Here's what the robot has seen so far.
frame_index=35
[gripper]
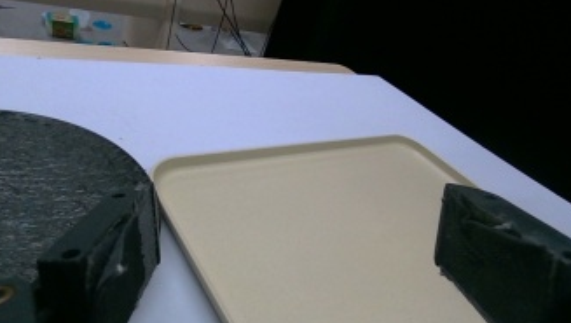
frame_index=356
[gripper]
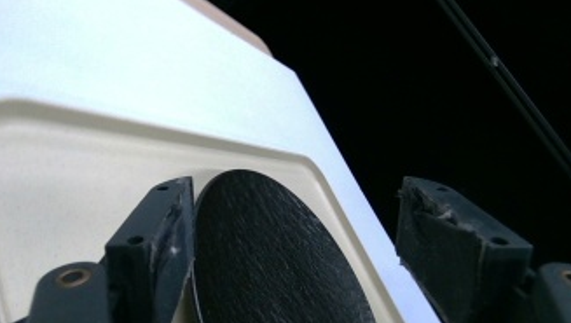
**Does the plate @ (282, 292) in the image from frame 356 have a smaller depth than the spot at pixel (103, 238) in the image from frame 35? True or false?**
false

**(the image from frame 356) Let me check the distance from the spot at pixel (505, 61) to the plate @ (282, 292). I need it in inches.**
about 43.8 inches

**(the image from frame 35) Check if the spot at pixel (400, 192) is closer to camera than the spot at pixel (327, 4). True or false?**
true

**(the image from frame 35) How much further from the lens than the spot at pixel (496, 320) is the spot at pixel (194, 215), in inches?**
about 8.2 inches

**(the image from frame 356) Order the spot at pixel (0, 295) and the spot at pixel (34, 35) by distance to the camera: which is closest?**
the spot at pixel (0, 295)

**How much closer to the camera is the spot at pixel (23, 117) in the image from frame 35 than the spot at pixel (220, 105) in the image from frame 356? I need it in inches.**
3.8 inches

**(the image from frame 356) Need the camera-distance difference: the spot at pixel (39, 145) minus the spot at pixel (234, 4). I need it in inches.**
about -45.3 inches

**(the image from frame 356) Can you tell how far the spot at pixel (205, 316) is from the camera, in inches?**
about 6.9 inches

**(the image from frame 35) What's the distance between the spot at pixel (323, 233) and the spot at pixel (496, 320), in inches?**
about 9.6 inches

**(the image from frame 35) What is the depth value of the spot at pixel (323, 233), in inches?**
about 12.7 inches

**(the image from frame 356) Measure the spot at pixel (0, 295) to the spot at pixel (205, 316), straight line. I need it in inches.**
about 3.3 inches

